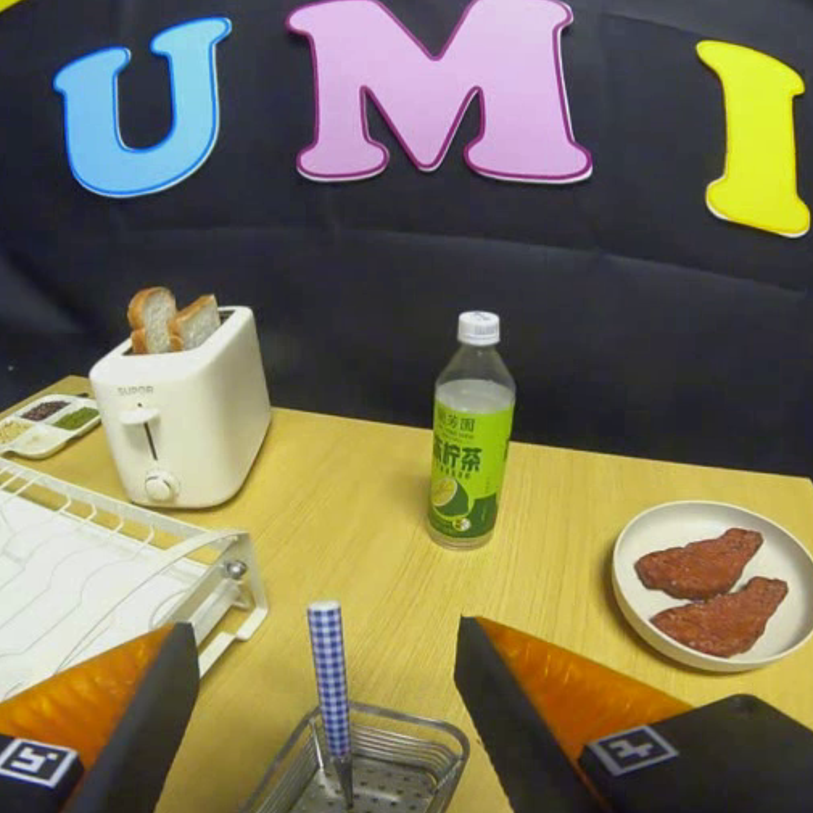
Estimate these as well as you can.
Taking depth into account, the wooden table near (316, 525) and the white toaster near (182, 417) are 155 mm apart.
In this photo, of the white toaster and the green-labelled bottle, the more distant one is the white toaster.
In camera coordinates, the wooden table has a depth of 447 mm.
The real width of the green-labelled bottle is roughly 54 mm.
